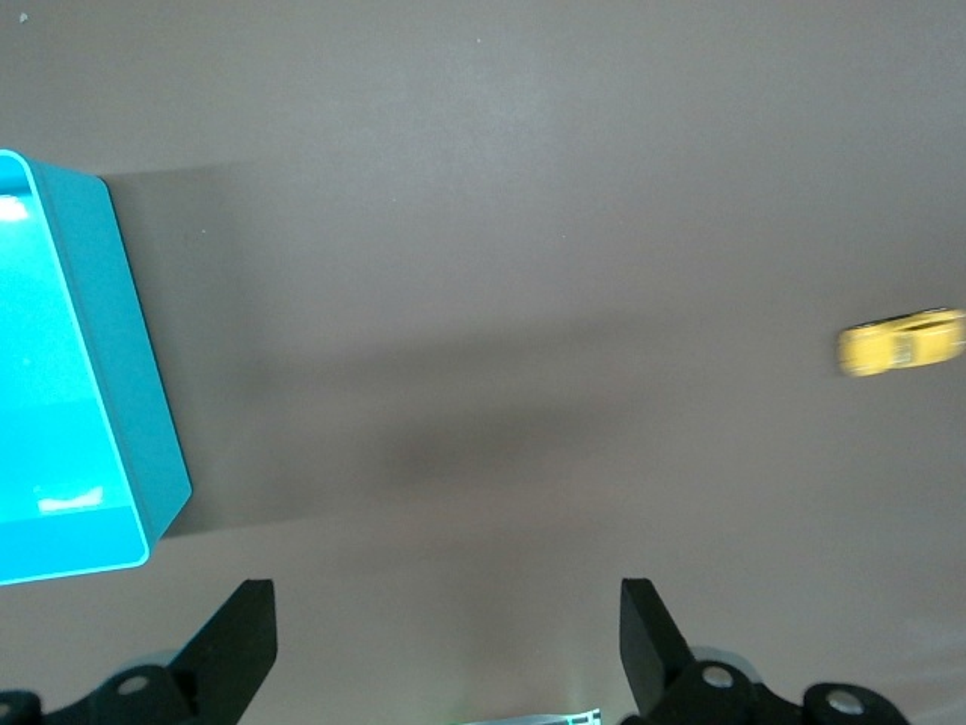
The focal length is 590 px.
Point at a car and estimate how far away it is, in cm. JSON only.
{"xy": [901, 343], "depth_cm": 53.4}
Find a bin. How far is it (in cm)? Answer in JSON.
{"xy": [144, 423], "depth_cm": 49.2}
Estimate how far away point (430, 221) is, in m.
0.506
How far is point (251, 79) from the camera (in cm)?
47.1
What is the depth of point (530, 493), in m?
0.578
